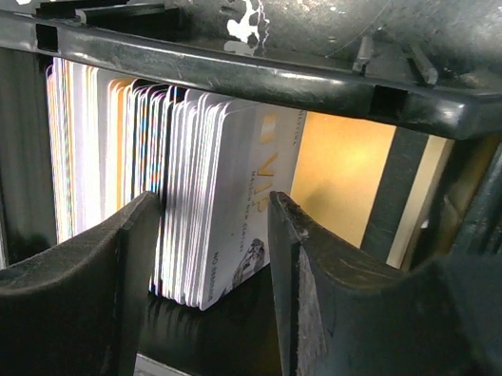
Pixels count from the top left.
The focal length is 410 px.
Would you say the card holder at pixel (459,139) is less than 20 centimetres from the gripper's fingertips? yes
